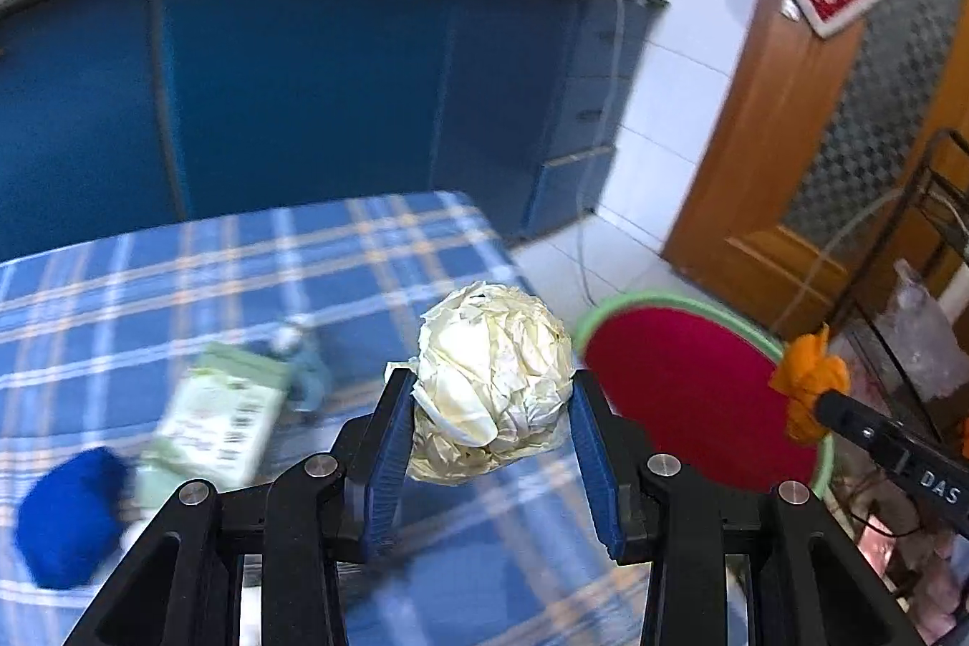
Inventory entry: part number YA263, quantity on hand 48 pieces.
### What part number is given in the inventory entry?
The part number is YA263.

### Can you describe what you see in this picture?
My gripper is holding a crumpled, off-white ball above a cloth-covered table, with blue cabinets, a red basin with a green rim and a wooden door beyond.

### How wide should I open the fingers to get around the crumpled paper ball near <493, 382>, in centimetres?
4.3 cm

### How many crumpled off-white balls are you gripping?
You can see one crumpled off-white ball in my gripper.

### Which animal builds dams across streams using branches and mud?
Beavers build dams across streams using branches and mud.

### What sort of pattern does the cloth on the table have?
A plaid pattern

